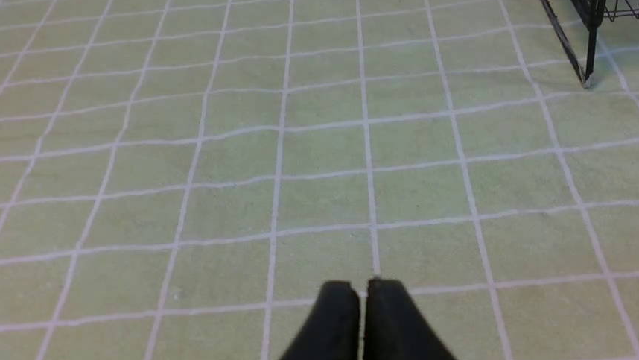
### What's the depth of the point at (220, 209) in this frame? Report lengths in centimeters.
34.5

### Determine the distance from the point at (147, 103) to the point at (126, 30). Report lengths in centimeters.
9.9

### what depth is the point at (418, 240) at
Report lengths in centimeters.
31.2

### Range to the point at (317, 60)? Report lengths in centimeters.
43.4

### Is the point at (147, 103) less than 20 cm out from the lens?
nope

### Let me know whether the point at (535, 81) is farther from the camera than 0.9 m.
nope

